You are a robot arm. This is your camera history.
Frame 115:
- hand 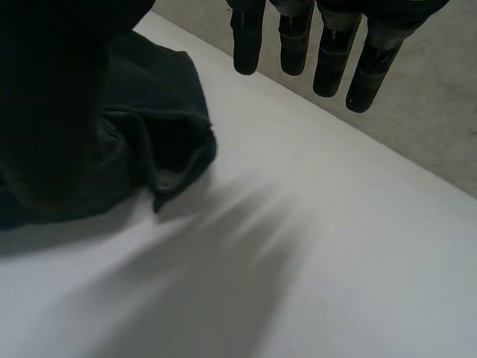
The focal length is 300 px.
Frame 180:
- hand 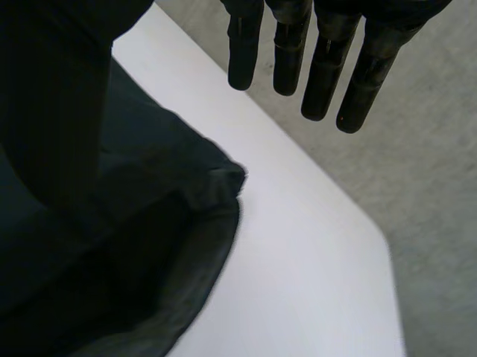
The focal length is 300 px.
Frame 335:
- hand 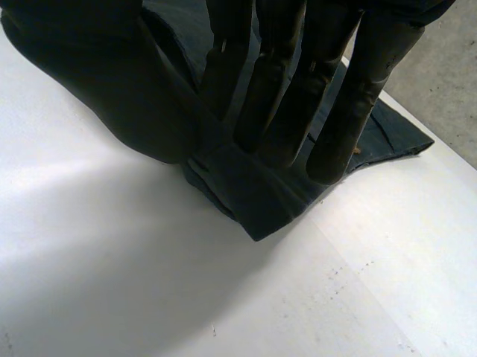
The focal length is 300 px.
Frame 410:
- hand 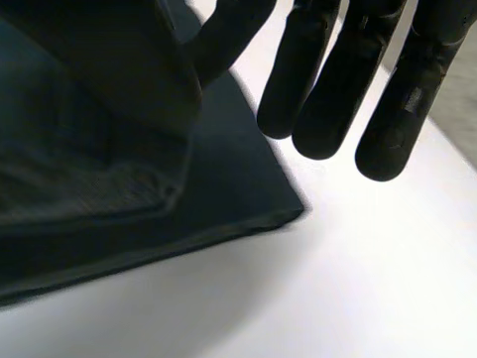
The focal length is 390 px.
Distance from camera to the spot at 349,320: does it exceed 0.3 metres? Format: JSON {"estimate": false}
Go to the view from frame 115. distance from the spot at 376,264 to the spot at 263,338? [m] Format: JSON {"estimate_m": 0.15}
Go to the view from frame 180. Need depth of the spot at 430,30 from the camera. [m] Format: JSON {"estimate_m": 0.49}
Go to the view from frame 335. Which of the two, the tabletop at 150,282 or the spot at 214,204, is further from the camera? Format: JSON {"estimate": "spot at 214,204"}
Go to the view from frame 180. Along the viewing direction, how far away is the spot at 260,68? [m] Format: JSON {"estimate_m": 0.62}
